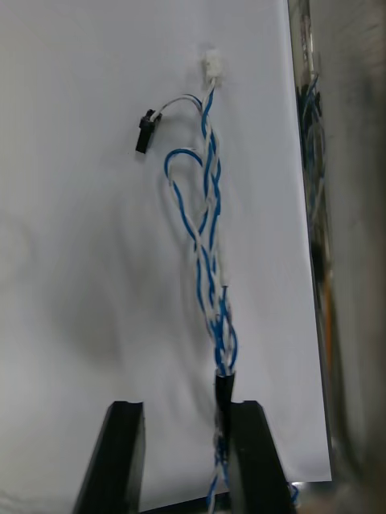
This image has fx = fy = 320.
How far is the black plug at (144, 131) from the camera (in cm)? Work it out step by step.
Real size ≈ 1.3 cm
Edges: (136, 151), (154, 111)
Size in pixels = √((154 - 136)² + (151 - 111)²) = 44 px
Distance from the camera = focal length · real size / size in pixels = 320 · 1.3 / 44 = 9.5 cm
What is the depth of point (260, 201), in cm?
10.8
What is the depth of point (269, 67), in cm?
9.7
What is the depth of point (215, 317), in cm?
11.9
